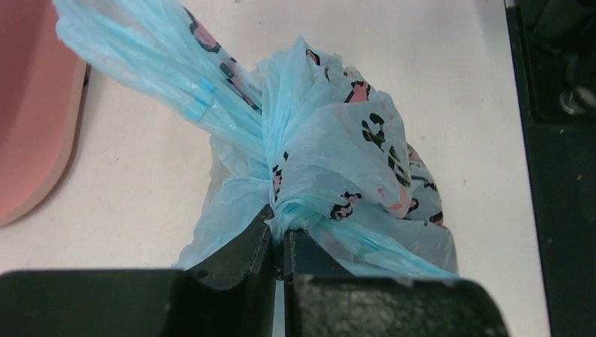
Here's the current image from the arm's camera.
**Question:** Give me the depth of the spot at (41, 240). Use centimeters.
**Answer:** 34.0

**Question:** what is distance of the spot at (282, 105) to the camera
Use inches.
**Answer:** 5.5

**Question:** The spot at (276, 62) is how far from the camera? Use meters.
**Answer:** 0.159

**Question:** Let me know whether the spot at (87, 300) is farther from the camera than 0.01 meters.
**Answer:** yep

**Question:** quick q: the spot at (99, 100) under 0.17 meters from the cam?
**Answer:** nope

